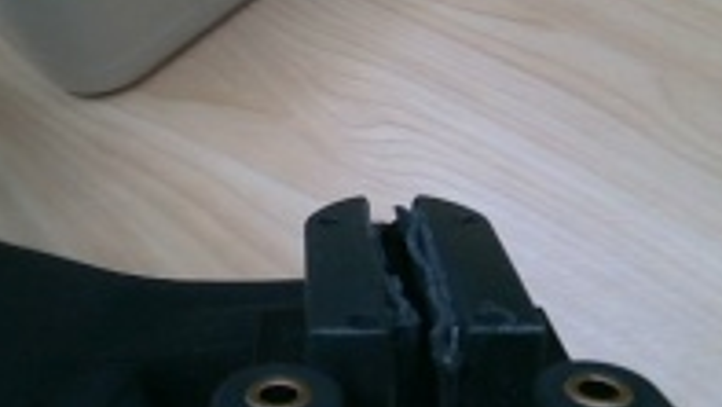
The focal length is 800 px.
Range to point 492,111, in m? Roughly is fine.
Roughly 0.28 m.
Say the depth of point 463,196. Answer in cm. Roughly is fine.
Maybe 26 cm.
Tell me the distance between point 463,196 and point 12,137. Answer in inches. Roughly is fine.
Somewhere around 7 in.
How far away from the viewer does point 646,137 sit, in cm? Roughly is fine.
Estimated at 26 cm.
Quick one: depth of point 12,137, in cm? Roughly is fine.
32 cm or so.
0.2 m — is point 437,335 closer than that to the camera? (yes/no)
yes
